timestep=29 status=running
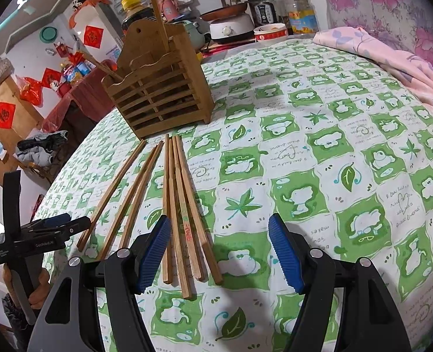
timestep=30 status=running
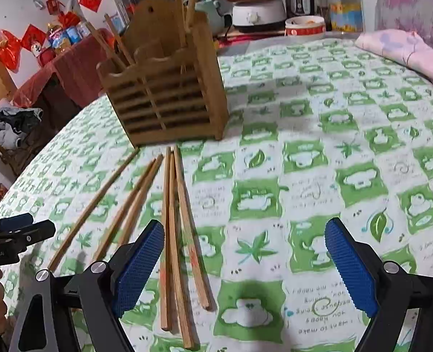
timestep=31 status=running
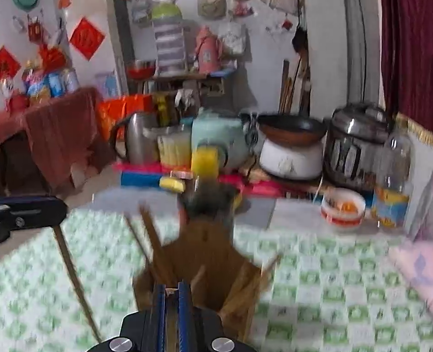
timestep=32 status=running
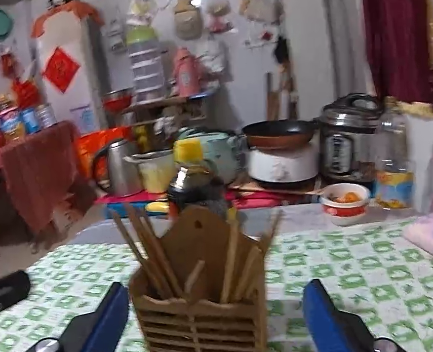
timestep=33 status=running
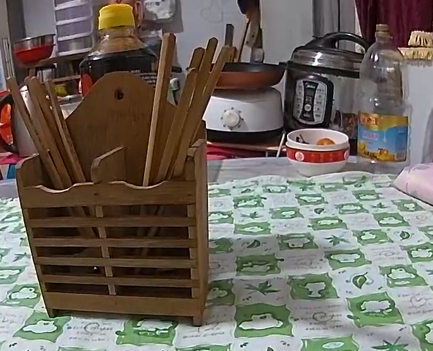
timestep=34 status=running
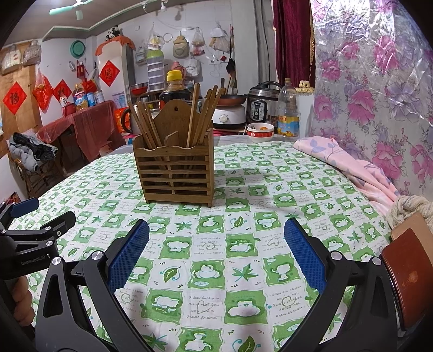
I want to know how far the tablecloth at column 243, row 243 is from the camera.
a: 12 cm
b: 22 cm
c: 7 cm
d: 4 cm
b
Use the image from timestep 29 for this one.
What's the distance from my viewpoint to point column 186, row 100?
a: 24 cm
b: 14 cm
a
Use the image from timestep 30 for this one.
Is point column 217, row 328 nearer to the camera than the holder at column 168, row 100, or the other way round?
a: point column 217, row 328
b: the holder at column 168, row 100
a
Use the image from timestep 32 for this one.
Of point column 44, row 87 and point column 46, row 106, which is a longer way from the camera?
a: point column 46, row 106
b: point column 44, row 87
b
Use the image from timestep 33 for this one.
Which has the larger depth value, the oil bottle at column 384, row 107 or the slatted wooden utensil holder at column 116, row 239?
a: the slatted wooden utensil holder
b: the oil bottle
b
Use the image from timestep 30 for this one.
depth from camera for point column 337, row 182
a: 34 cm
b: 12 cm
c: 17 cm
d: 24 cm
c
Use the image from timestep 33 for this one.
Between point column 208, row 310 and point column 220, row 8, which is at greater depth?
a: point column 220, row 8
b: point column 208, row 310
a
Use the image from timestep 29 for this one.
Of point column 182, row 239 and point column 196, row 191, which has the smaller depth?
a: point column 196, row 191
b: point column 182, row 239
b
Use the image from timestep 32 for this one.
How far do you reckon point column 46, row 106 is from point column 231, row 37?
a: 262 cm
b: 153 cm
b
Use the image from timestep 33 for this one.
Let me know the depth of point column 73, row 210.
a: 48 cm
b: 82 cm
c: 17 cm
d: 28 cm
d
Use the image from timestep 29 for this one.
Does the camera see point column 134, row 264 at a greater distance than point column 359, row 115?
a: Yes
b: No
b
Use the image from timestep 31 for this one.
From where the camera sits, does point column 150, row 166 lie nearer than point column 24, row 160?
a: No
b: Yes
b
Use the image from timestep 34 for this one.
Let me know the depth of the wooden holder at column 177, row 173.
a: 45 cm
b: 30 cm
b
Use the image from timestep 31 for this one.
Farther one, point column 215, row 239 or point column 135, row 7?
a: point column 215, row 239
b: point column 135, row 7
b
